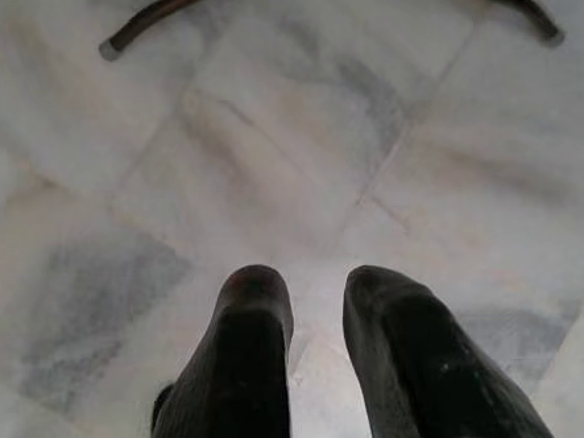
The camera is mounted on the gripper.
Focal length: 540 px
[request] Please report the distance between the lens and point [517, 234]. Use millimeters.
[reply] 725 mm
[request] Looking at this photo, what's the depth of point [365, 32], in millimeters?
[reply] 767 mm
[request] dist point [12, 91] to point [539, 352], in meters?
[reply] 0.77 m
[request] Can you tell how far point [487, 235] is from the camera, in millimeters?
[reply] 718 mm
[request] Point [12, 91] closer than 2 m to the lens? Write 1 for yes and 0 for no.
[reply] 1
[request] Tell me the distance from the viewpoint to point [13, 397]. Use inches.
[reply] 24 in
